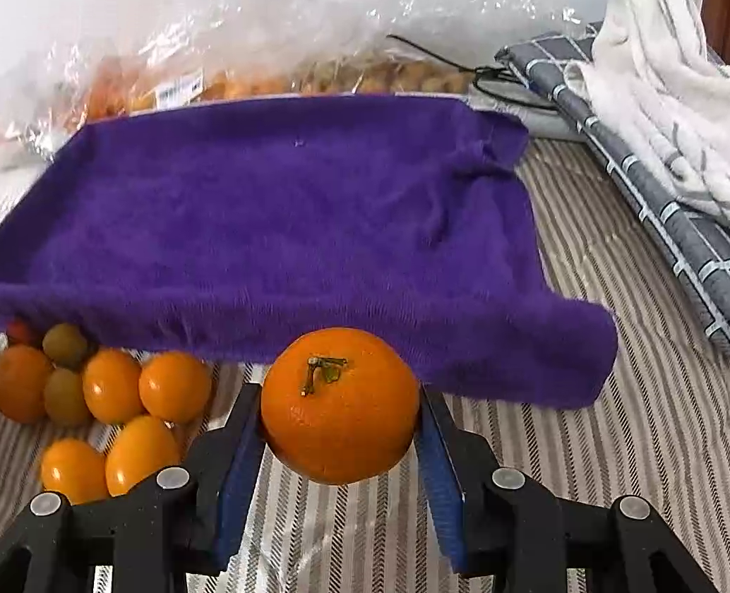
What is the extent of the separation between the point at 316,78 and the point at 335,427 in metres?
0.348

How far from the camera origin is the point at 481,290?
181 millimetres

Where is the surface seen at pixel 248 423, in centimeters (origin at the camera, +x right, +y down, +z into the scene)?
(-2.7, 2.9, 9.5)

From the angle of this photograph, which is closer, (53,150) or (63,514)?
(63,514)

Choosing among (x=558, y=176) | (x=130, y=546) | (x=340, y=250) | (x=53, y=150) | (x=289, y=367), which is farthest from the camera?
(x=53, y=150)

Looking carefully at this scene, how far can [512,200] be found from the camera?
21.8cm

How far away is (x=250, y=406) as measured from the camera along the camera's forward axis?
10.2 centimetres

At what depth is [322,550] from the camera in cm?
14.3

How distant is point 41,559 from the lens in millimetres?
45

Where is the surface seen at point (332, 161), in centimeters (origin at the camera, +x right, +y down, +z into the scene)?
(-2.2, -9.5, 29.7)

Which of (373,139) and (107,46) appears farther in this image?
(107,46)

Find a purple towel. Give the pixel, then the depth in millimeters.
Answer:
(276, 229), 254 millimeters

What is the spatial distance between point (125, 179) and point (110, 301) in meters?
0.172

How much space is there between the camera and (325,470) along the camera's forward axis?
0.097m

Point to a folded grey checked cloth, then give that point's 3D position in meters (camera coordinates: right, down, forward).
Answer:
(714, 257), at (0.202, -0.021, 0.190)

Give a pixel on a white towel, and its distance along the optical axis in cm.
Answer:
(678, 116), 21.0 cm

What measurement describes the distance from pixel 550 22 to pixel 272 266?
0.307 m

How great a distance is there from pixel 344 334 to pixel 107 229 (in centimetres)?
24.2

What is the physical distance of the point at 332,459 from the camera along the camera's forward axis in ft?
0.313

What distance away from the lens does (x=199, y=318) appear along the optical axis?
0.182 metres
